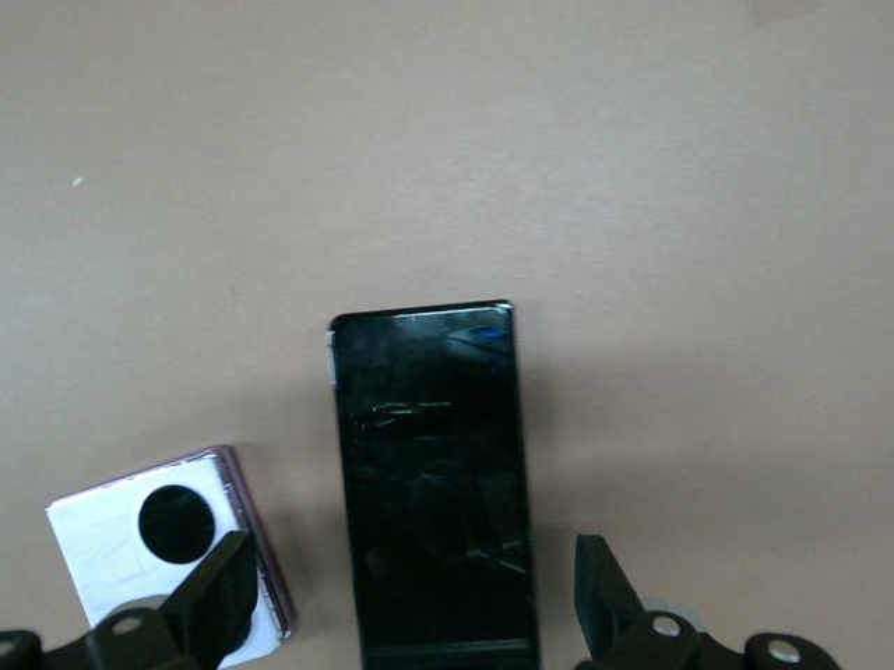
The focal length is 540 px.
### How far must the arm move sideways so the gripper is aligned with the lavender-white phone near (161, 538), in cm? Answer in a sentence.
Centering the tool tip on the lavender-white phone near (161, 538) calls for a sideways translation of 10.4 cm to the left.

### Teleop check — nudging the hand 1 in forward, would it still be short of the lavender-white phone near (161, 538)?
yes

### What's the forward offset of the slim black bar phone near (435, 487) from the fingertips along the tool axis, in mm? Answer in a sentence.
Along the tool axis, the slim black bar phone near (435, 487) sits beyond the tool tip by 43 mm.

